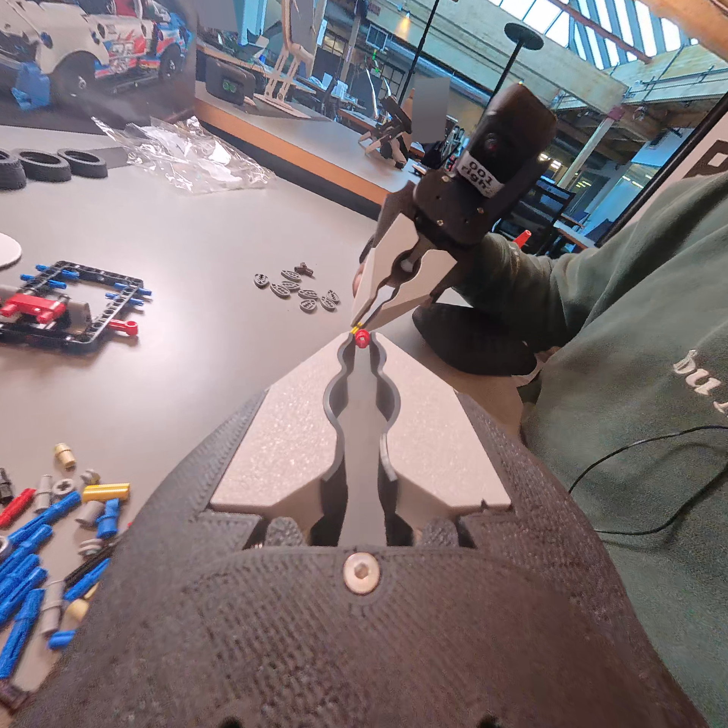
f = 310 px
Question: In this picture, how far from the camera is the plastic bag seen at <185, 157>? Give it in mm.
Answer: 472 mm

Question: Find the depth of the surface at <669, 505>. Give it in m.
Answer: 0.186 m

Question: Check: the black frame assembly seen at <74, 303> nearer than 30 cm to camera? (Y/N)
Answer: Y

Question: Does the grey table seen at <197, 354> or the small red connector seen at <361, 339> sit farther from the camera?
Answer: the grey table

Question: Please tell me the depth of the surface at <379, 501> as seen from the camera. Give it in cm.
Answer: 19.8 cm

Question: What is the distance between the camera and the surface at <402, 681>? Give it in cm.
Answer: 4.0 cm

